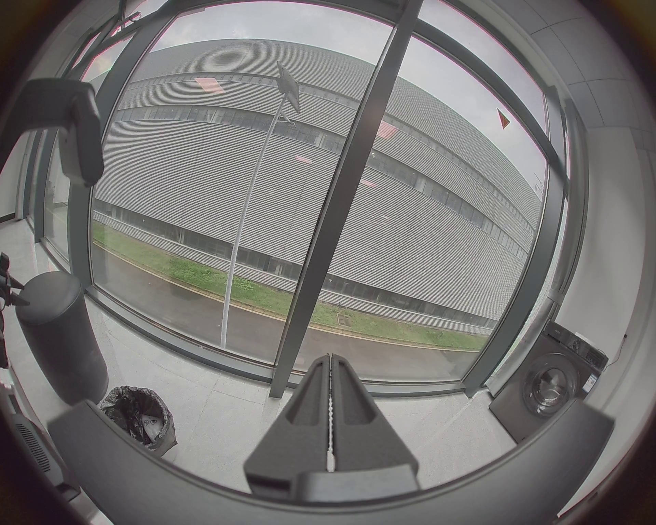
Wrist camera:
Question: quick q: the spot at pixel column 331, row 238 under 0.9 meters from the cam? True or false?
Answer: true

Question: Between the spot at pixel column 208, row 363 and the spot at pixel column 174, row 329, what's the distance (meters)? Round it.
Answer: 0.28

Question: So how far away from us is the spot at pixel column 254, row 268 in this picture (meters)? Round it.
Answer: 0.71

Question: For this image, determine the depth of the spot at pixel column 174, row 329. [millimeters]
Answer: 762

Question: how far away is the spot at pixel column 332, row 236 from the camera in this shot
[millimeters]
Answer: 532

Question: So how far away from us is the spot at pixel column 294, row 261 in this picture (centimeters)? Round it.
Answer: 71

